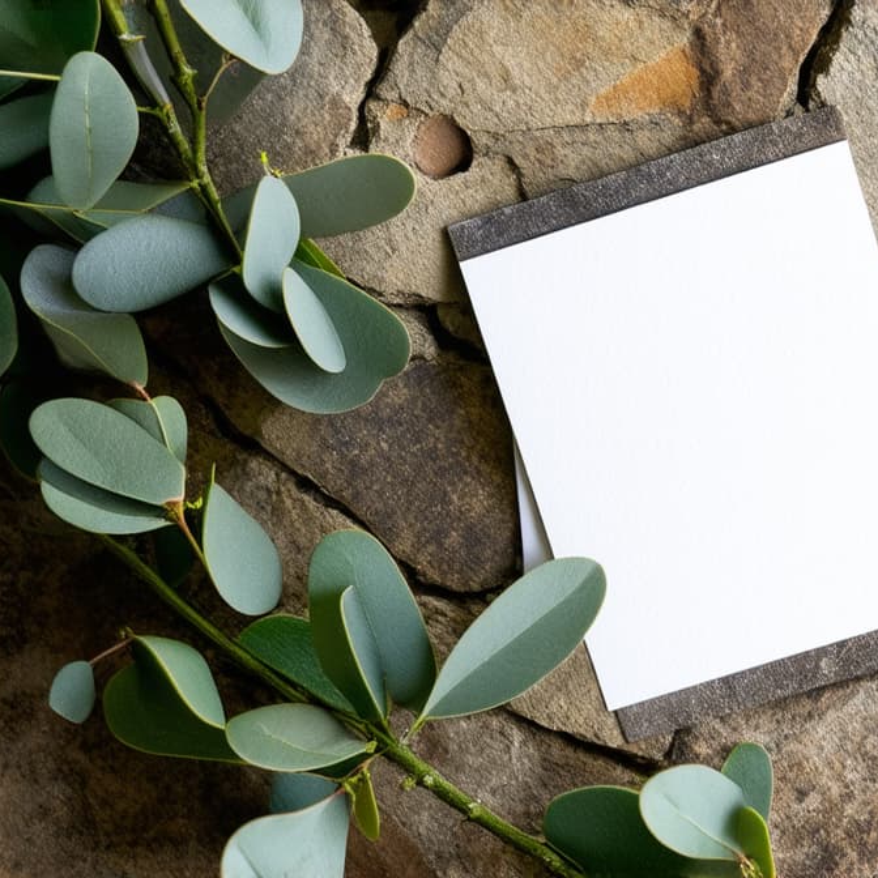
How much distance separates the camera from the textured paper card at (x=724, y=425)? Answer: approximately 483 millimeters
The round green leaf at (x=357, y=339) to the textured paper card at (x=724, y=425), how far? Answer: approximately 100 millimeters
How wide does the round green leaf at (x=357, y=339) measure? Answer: approximately 39 millimeters
